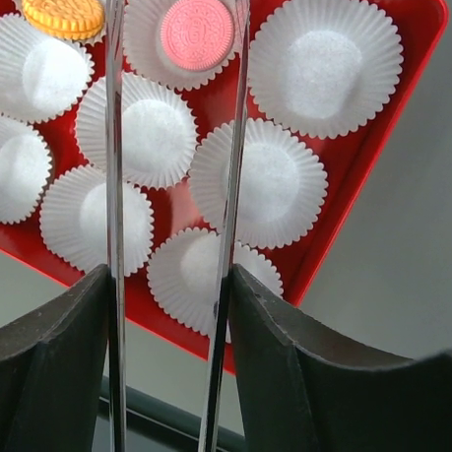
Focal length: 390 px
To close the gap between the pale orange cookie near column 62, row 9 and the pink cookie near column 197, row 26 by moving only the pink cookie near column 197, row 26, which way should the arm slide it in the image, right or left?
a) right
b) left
b) left
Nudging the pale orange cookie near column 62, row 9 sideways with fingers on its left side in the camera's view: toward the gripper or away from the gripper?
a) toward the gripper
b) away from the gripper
a) toward the gripper
